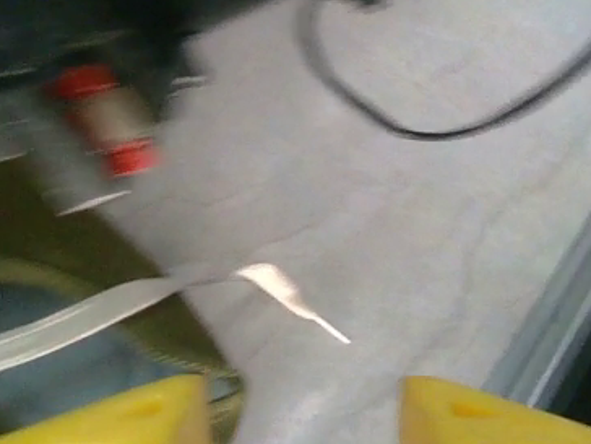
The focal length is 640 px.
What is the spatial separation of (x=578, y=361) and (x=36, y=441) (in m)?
0.312

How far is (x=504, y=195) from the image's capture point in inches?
13.10

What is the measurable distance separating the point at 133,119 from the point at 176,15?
2.4 cm

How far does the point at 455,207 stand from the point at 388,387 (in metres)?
0.095

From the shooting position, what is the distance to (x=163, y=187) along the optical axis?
0.252m

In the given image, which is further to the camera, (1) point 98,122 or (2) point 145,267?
(2) point 145,267

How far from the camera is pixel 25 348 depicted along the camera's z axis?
167mm

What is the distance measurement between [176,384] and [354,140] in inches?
8.74

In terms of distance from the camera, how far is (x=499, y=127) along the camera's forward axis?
341 millimetres

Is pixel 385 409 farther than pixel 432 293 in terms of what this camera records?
No

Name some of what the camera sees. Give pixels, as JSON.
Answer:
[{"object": "flat lace strand", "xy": [33, 337]}]

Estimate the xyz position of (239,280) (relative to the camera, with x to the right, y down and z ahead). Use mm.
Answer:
(-22, 23, 259)

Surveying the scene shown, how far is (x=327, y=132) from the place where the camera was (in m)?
0.291

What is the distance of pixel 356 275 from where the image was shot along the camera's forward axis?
284mm

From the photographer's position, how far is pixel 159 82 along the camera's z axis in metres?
0.107

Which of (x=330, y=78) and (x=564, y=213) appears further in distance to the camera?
(x=564, y=213)

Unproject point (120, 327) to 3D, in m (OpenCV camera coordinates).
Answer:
(-0.049, 0.029, 0.182)

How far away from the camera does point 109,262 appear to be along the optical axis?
0.189m
